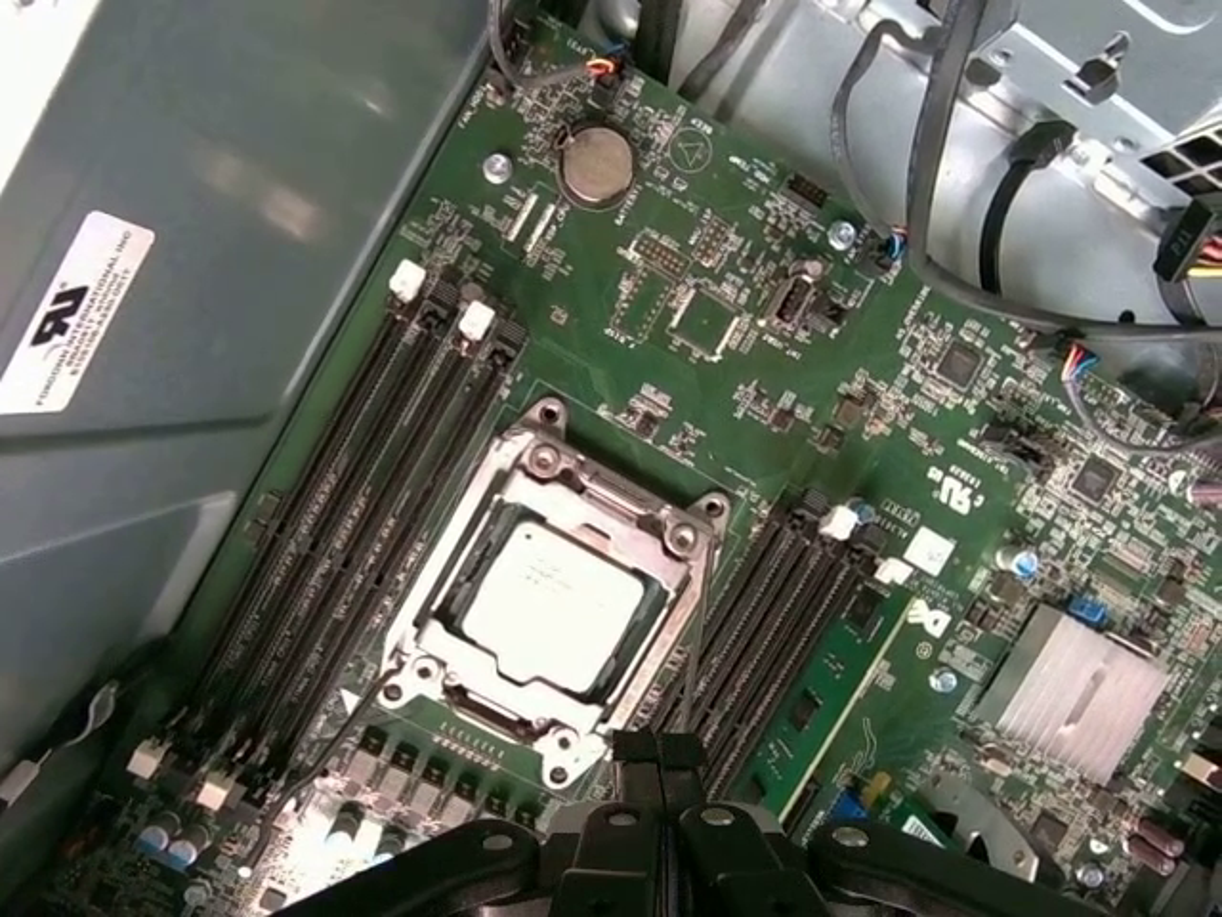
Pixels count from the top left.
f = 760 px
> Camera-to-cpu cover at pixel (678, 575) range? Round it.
Approximately 22 centimeters.
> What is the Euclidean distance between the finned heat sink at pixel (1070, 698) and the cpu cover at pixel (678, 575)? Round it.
Close to 13 centimeters.
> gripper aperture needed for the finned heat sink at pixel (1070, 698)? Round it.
Maybe 5 centimeters.
